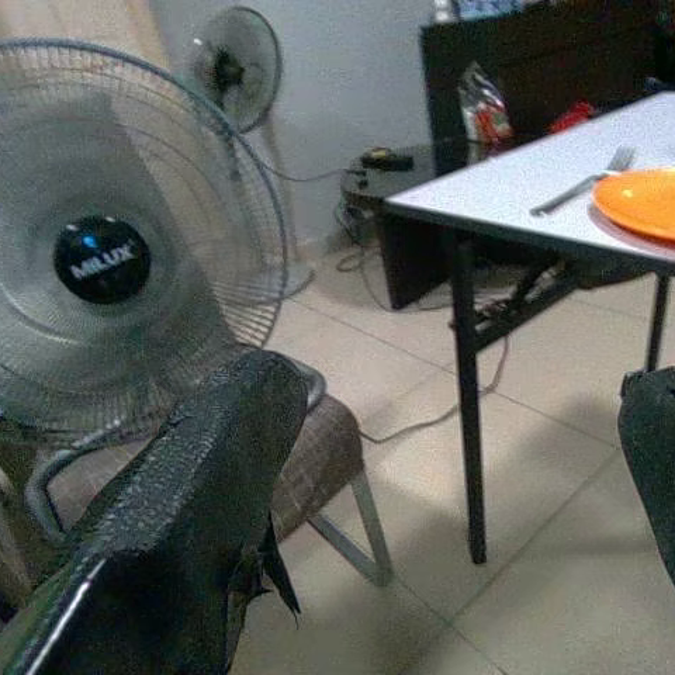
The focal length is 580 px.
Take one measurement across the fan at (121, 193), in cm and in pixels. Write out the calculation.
True size ≈ 45.4 cm
Endpoints: (121, 54), (121, 439)
Apparent size = 439 − 54 = 385 px
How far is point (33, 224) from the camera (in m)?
0.599
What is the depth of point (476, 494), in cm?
96.1
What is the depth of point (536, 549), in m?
1.045
